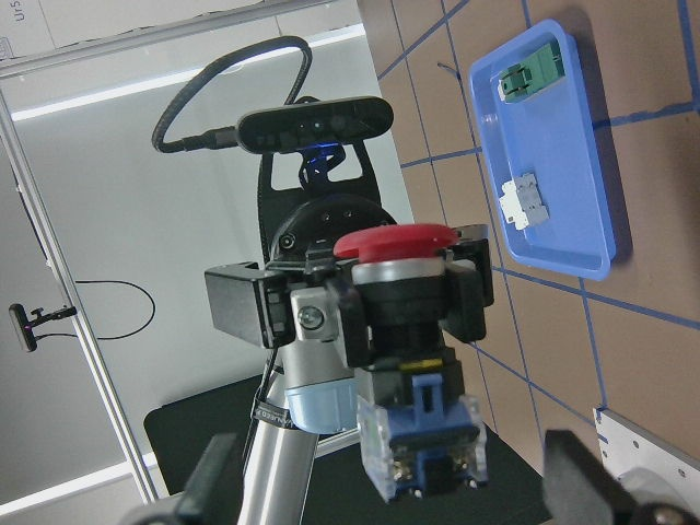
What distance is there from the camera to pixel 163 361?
2.196m

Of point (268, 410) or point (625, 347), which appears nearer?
point (268, 410)

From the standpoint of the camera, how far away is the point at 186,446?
2148 mm

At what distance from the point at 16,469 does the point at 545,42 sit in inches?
100.51

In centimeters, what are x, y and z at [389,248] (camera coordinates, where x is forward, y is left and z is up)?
(15.0, -1.1, 0.4)

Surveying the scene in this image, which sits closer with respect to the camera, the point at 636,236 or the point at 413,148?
the point at 636,236

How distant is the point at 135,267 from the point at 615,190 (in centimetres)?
190.6

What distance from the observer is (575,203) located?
0.703 m

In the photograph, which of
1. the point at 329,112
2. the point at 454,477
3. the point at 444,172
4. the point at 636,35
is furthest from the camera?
the point at 444,172

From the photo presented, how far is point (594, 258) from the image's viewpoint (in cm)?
69.4

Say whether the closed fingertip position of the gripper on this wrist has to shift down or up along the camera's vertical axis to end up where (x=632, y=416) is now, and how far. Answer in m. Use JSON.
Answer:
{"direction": "down", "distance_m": 0.162}

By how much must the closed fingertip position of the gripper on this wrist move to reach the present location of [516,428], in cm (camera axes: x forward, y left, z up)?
(99.2, -36.1, -31.8)

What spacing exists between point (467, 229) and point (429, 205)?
1037 mm

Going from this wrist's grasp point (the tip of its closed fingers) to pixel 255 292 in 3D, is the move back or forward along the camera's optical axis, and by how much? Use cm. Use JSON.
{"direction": "forward", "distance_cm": 3.1}

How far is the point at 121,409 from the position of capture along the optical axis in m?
1.270

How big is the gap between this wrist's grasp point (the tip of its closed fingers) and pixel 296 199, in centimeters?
16.5

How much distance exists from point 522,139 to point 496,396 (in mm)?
679

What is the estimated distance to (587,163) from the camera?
61.9cm

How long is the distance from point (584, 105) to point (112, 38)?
1134mm

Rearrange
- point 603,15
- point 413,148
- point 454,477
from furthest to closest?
point 413,148 > point 603,15 > point 454,477

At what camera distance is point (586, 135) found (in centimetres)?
61.0

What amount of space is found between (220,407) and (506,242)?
1.737 meters

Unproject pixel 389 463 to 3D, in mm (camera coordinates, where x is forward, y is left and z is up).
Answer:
(138, -10, -54)

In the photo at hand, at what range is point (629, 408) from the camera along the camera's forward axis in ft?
2.382

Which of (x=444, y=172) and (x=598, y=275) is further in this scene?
(x=444, y=172)

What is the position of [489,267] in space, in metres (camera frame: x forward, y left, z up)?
(0.222, -0.060, -0.002)

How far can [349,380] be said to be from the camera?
1.301ft
